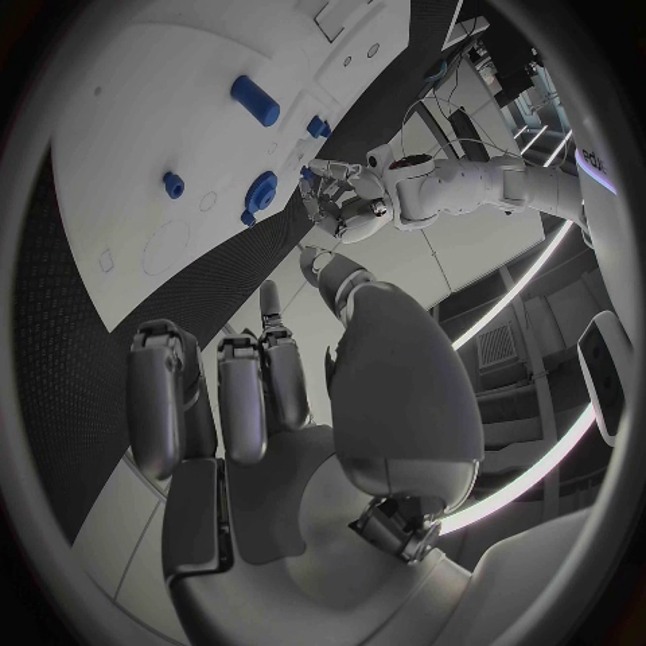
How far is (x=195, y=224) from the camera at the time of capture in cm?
18.1

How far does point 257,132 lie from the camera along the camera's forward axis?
15.1cm

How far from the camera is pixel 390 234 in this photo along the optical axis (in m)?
1.247

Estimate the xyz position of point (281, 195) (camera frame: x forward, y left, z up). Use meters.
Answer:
(0.353, 0.078, 0.221)

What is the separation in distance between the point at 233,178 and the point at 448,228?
153.7 cm

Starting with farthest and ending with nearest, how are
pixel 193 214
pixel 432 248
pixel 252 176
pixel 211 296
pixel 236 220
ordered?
pixel 432 248
pixel 211 296
pixel 236 220
pixel 252 176
pixel 193 214

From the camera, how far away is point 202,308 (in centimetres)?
42.9

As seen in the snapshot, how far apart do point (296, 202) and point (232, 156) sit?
364mm

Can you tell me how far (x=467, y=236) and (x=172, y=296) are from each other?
5.614 feet

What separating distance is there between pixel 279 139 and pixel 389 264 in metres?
1.318

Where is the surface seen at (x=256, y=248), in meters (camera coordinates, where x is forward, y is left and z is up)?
(0.492, 0.178, 0.173)

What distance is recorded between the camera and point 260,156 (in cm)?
19.0

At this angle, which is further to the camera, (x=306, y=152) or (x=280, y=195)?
(x=280, y=195)

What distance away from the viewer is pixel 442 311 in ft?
10.012

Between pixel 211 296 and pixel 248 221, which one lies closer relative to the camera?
pixel 248 221

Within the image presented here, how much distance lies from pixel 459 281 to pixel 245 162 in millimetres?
1747

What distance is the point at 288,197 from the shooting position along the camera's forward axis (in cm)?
39.0

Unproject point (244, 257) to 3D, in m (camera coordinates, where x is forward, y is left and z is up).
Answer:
(0.458, 0.199, 0.141)

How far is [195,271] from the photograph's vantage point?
274mm

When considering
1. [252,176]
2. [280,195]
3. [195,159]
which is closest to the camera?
[195,159]

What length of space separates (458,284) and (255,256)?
1.643 metres

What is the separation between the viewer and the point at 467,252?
3.712 ft
